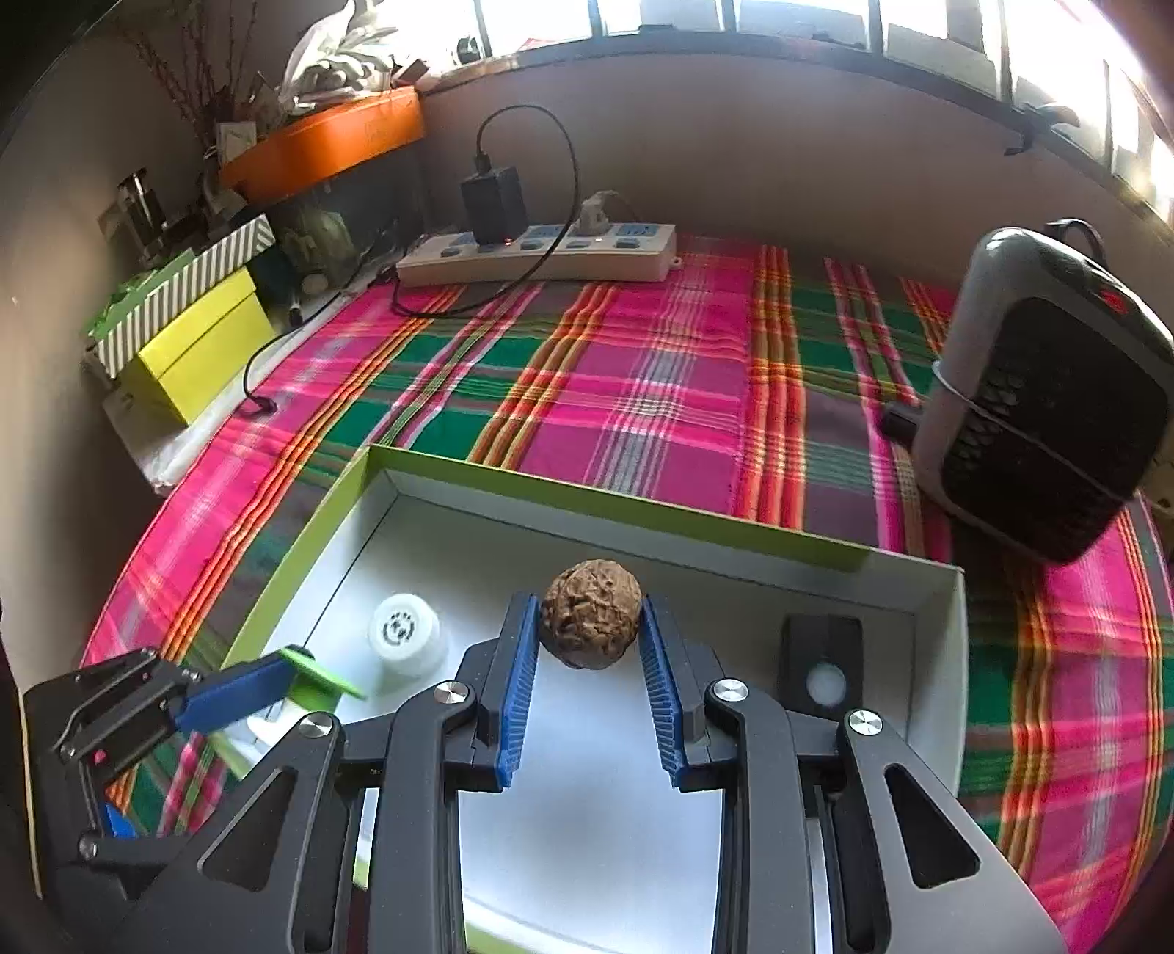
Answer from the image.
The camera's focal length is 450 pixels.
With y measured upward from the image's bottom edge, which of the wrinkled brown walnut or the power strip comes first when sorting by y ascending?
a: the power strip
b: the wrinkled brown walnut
b
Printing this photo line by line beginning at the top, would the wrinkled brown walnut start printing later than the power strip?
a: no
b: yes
b
